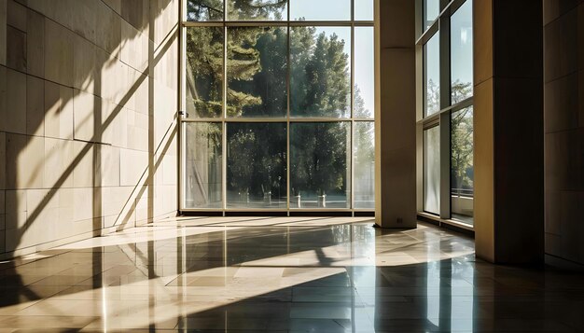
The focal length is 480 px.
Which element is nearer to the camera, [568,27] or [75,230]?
[568,27]

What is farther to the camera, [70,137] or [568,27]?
[70,137]

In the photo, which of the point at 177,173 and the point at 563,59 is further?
the point at 177,173

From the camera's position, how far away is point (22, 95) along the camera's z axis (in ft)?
26.4

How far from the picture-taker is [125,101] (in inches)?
485

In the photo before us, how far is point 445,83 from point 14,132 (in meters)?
10.2

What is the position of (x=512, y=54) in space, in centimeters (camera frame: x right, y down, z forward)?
(330, -167, 723)

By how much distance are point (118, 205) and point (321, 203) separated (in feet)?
24.1

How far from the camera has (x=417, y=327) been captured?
4.05 metres

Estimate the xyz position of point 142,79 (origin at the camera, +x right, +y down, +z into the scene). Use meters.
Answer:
(-4.16, -2.41, 13.45)

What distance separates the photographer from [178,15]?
1705 centimetres

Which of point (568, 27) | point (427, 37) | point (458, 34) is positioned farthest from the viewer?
point (427, 37)

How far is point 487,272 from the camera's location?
256 inches

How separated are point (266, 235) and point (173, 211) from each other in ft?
20.8

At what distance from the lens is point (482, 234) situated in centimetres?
759

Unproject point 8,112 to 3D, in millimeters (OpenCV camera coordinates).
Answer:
(-4488, -858, 7668)

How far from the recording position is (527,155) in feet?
23.7

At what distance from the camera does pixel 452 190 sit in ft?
40.8

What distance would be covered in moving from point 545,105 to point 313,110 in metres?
9.61

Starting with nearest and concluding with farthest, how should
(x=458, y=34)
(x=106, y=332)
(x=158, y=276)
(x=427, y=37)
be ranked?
(x=106, y=332), (x=158, y=276), (x=458, y=34), (x=427, y=37)

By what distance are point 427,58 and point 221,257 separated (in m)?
9.90

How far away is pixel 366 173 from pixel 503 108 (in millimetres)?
9765

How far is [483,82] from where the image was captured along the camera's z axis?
7578 millimetres
